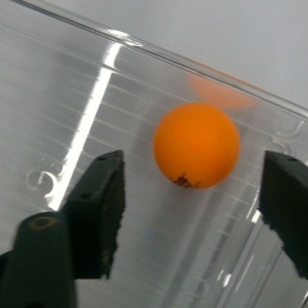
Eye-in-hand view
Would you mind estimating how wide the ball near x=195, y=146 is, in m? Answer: approximately 0.040 meters
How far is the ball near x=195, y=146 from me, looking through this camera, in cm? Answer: approximately 11.7 centimeters
